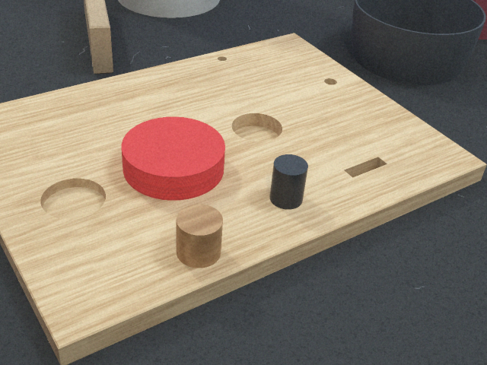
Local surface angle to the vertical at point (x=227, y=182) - 90 degrees
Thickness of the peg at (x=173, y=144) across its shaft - 4 cm
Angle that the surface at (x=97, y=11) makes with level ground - 0 degrees
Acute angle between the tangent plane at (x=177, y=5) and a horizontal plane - 90 degrees
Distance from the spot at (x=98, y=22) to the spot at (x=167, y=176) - 13 cm
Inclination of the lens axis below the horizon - 39 degrees
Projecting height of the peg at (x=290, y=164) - 2 cm
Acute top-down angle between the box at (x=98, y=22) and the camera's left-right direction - 76 degrees
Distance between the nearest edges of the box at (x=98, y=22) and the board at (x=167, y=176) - 2 cm
